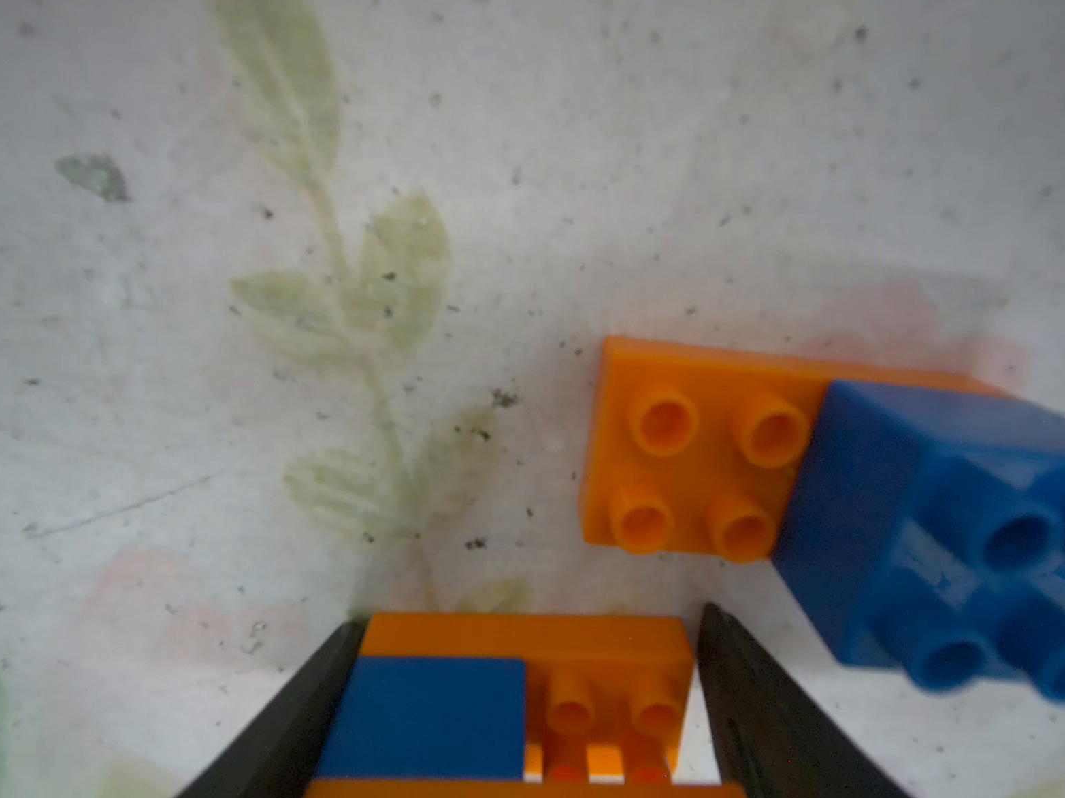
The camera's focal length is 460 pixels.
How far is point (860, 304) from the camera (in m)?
0.074
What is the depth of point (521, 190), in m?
0.068
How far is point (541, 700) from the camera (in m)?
0.088
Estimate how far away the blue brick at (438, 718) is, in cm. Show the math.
Physical size ≈ 3.2 cm
Edge pixels: (336, 717), (524, 719)
Apparent size = √((524 - 336)² + (719 - 717)²) = 188 px
Distance = focal length × physical size / apparent size = 460 × 3.2 / 188 = 7.8 cm
